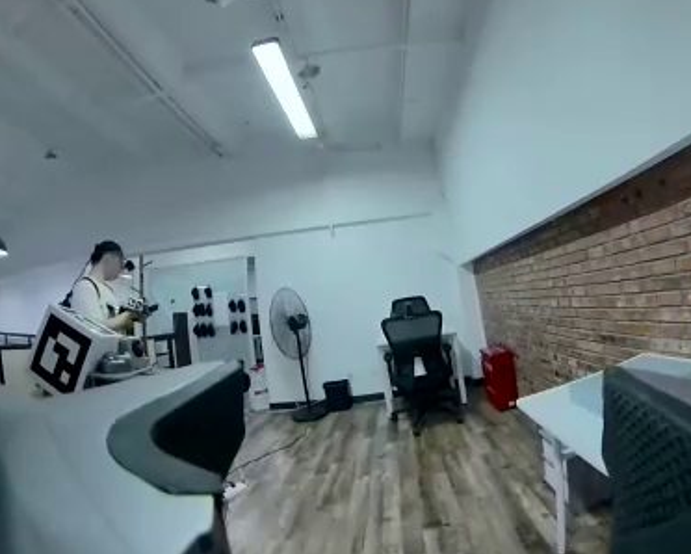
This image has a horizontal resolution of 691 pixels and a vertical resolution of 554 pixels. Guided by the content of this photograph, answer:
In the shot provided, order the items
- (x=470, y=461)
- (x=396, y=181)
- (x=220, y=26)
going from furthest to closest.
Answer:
(x=396, y=181)
(x=220, y=26)
(x=470, y=461)

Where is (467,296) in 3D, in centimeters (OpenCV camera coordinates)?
(138.8, 25.3, 304.8)

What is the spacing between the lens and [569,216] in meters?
1.109

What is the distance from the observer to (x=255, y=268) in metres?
3.573

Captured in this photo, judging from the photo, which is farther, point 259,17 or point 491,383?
point 491,383

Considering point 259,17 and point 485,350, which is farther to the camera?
point 485,350

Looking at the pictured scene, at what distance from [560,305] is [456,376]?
1514 millimetres

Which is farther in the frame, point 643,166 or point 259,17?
point 259,17

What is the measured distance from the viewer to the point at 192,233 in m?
3.754

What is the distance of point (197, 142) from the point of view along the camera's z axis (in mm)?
3472

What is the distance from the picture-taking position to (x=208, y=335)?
3700 millimetres

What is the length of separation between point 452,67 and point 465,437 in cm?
314.0

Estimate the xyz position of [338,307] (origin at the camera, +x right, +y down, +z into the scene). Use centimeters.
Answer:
(-8.0, 36.1, 337.1)

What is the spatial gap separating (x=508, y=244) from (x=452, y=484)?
172.5 centimetres

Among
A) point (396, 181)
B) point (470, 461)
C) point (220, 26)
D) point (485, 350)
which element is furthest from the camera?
point (396, 181)

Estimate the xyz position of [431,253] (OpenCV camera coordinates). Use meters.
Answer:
(1.019, -0.267, 3.221)

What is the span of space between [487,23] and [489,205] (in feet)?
4.195

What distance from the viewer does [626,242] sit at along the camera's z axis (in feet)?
2.453

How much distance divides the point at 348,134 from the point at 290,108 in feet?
3.681

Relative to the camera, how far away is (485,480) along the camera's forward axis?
53.14 inches

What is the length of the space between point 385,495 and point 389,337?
1.181 m

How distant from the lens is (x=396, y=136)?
328.8cm

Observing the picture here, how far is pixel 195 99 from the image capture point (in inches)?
102.54
